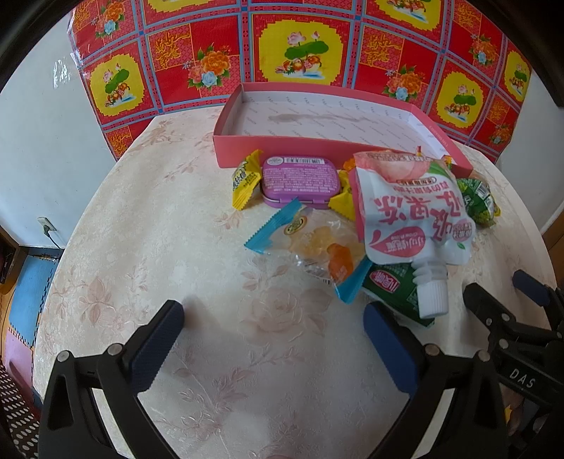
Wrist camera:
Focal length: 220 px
Compute the norm of the vector from pixel (x=136, y=262) to pixel (x=366, y=346). I need it in cm. A rough figure will do. Just the number.
15
What's the z-distance of pixel (x=331, y=180) from the camera in cm? A rough figure will do. Just the number.
15
Judging from the image, how far is pixel (x=286, y=388) from pixel (x=331, y=180) in cm? A rough figure will do. Just the number.
14
the depth at pixel (x=134, y=318) in cm? A rough figure will do. Just the number.
11
